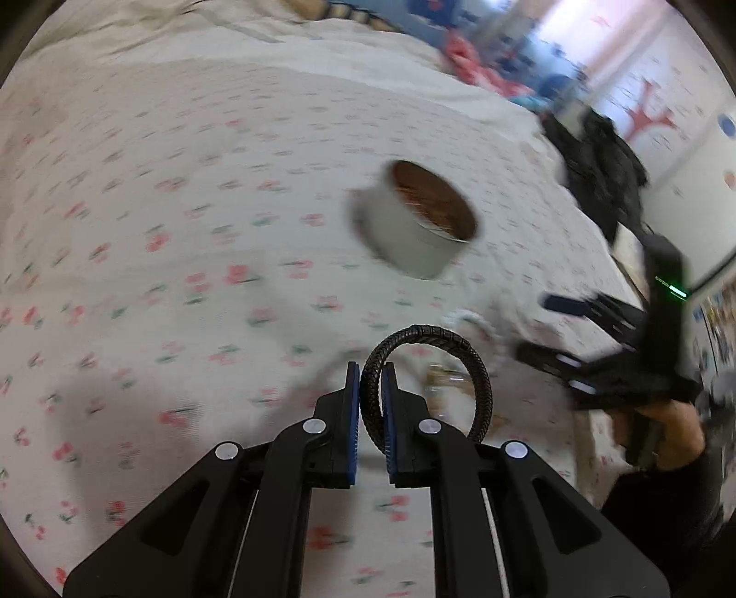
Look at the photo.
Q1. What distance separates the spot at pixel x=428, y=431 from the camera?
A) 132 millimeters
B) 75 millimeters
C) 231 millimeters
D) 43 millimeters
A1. B

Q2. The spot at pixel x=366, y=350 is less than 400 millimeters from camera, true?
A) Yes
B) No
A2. A

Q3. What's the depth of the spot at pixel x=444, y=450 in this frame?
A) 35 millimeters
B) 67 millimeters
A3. B

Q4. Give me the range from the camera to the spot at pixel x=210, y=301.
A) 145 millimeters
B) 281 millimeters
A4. A

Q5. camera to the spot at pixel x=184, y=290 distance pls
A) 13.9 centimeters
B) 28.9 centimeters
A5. A

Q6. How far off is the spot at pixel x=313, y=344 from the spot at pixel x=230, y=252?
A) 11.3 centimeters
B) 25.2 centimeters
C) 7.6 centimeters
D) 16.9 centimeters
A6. C

